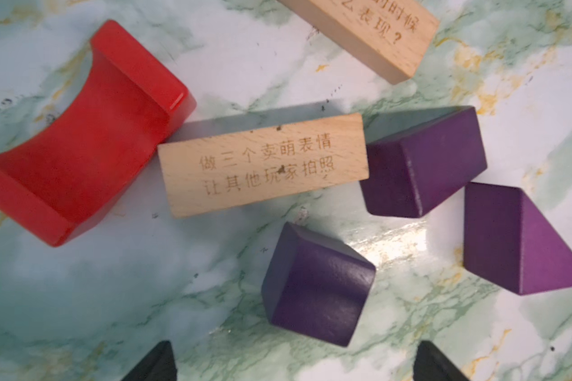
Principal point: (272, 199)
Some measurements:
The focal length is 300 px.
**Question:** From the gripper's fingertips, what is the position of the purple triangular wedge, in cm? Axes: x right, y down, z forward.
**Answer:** 9.4, -2.9, 2.7

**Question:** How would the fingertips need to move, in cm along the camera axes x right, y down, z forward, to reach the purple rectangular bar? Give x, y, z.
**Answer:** 5.2, -5.9, 2.3

